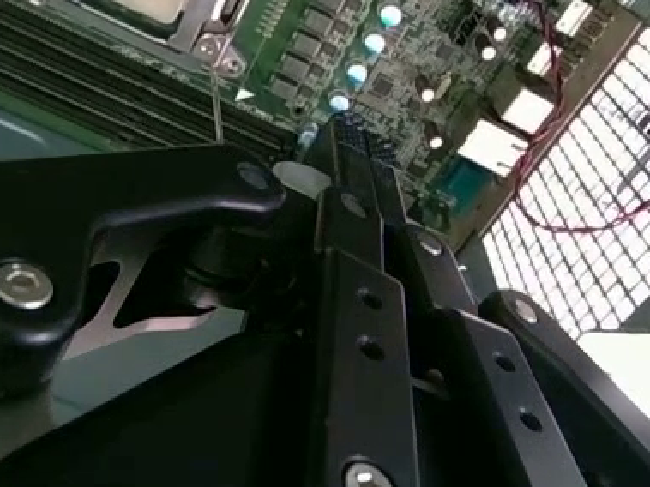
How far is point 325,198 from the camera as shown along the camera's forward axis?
0.392ft

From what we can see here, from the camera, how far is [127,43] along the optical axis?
26.6 centimetres

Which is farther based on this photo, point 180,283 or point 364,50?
point 364,50

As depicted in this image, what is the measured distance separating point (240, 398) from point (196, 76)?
0.220 meters

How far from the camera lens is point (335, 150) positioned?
143 millimetres

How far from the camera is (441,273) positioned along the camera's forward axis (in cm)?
11.7

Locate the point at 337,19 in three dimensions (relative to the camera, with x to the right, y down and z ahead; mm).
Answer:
(5, -87, 261)

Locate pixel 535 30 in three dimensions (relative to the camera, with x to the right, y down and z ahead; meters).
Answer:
(0.080, -0.081, 0.258)

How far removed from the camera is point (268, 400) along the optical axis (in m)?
0.080

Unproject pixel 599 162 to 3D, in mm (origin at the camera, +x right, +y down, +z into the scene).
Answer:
(89, -27, 222)

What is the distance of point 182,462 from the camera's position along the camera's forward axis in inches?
2.63

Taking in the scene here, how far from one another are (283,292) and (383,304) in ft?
0.073

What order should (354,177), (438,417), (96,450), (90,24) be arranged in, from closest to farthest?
(96,450) → (438,417) → (354,177) → (90,24)

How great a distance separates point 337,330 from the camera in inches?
3.27

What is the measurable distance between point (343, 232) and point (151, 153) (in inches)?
1.29

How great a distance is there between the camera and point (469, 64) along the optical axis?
27.2 centimetres

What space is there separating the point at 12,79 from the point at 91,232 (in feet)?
0.736

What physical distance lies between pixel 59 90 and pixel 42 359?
0.234 m

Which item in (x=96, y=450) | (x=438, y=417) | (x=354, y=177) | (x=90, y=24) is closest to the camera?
(x=96, y=450)

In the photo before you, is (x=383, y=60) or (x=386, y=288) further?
(x=383, y=60)

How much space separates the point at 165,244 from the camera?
0.105 metres

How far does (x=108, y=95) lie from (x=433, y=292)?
8.32 inches
